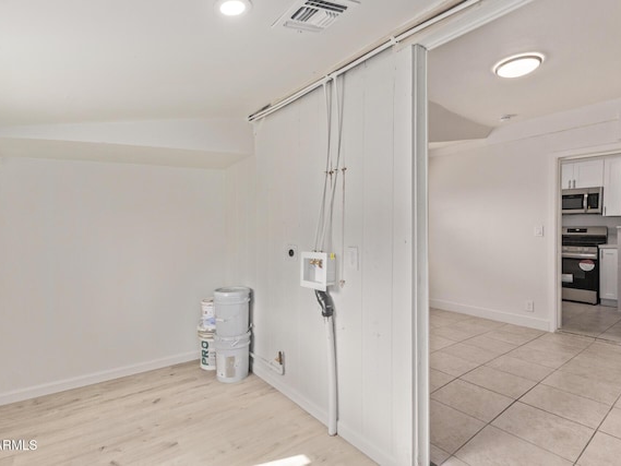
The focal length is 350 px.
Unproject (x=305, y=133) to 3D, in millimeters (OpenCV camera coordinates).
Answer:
(-41, -728, 2588)

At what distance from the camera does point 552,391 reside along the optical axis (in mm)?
2777

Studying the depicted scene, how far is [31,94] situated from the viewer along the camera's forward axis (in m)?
1.86

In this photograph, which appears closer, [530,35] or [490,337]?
[530,35]

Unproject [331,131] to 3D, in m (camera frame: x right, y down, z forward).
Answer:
(0.14, -0.67, 2.34)

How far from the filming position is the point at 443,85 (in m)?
2.94

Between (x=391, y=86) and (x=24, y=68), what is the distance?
69.3 inches

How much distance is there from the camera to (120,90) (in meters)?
2.02

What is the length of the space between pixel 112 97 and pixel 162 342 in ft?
7.56

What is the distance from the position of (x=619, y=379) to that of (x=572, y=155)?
7.78 ft

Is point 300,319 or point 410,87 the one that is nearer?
point 410,87

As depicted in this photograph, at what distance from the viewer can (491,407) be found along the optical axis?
2.56m

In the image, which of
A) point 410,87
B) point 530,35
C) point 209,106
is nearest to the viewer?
point 410,87

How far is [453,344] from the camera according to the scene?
3888mm

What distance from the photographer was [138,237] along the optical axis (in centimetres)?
331

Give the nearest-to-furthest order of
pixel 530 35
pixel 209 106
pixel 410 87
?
pixel 410 87 → pixel 530 35 → pixel 209 106

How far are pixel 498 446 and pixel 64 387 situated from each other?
3.27 meters

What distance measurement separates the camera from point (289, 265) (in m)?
2.78

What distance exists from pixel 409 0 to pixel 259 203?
2.02m

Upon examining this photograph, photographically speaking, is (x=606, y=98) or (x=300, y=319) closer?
(x=300, y=319)

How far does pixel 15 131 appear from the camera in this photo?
233 centimetres

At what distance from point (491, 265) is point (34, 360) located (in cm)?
507

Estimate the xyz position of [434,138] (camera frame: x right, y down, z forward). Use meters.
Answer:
(1.54, -1.18, 4.38)
